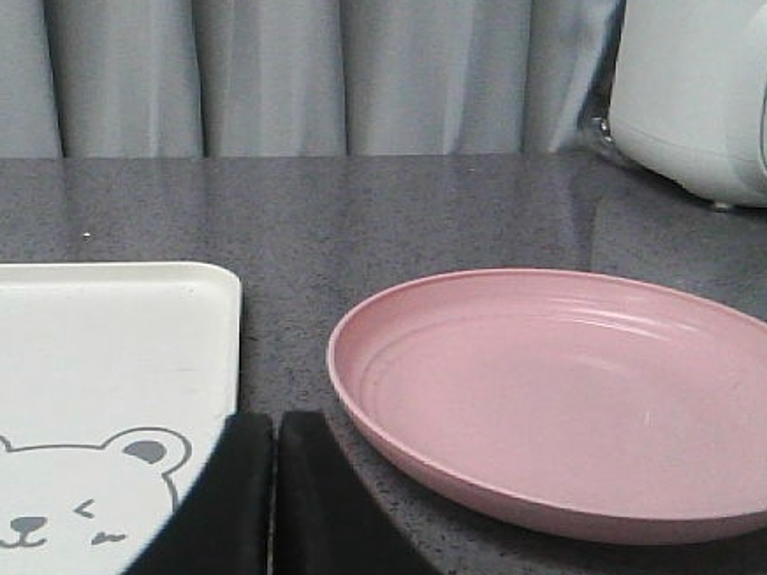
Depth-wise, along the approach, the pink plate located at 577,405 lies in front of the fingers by 8.5 in.
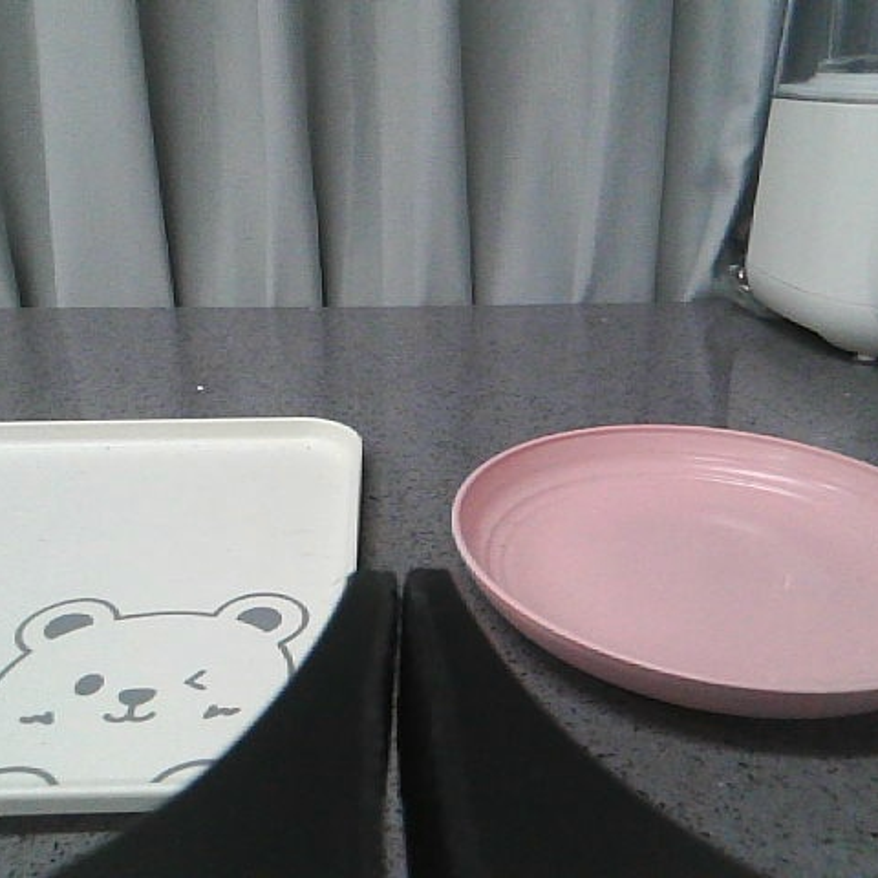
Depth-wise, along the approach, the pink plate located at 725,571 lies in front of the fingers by 8.3 in.
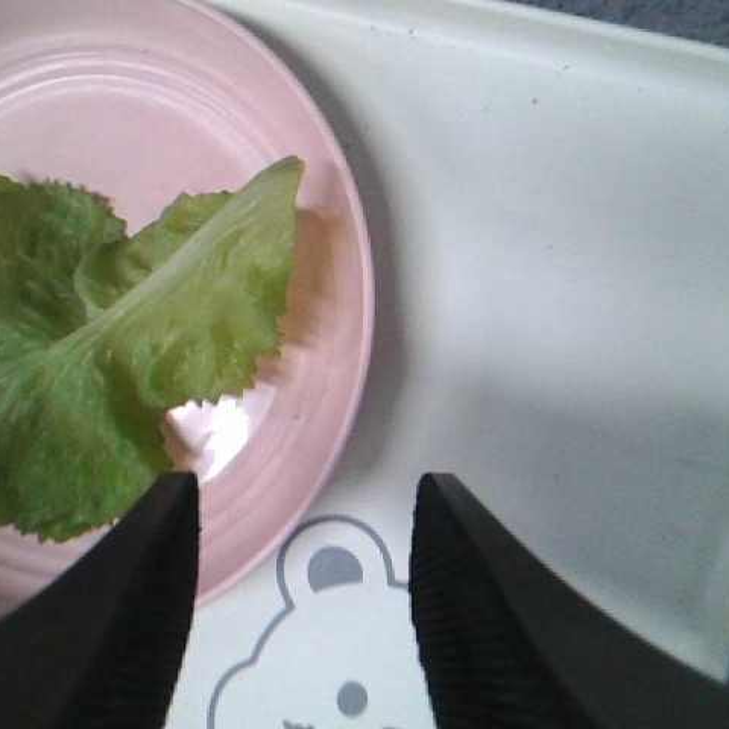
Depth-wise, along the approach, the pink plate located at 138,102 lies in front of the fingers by 6.2 in.
